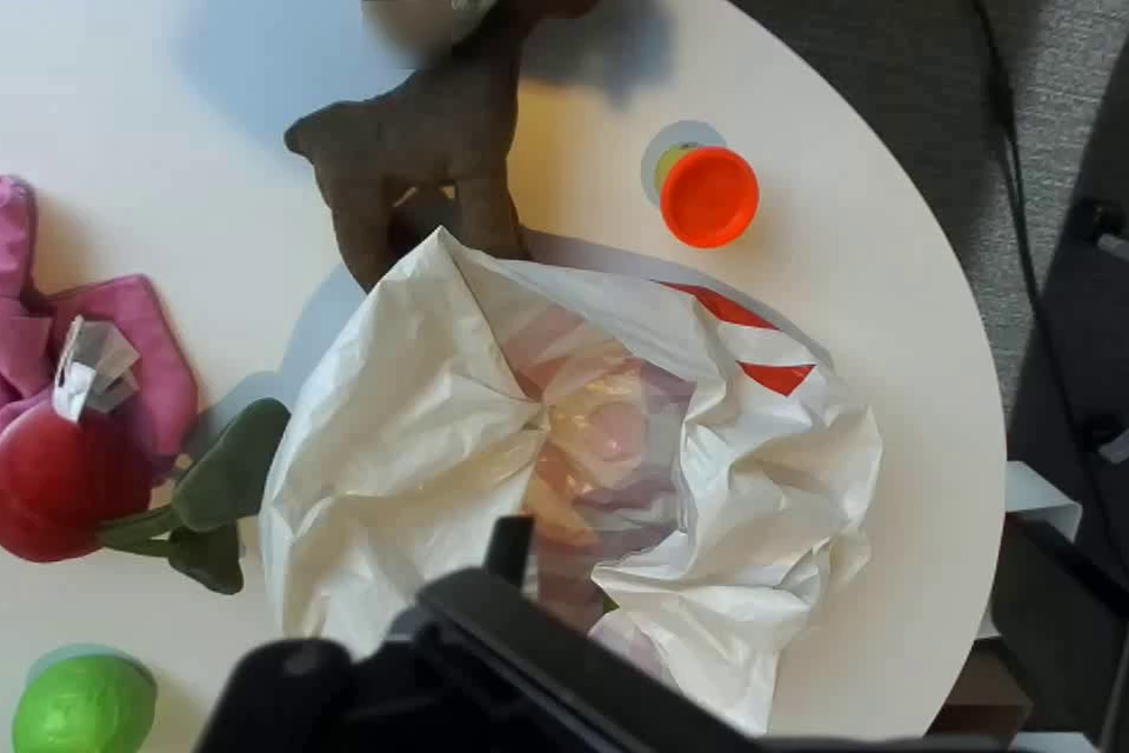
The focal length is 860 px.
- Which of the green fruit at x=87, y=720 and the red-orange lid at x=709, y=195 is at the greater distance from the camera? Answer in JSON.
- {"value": "green fruit"}
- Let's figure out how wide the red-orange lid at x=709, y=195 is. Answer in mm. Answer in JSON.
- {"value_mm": 51}
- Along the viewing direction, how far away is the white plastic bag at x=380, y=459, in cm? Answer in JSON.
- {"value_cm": 44.4}
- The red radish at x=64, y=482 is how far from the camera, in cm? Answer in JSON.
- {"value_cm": 41.8}
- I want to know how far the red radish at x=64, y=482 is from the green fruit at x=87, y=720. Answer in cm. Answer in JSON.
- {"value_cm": 21.2}
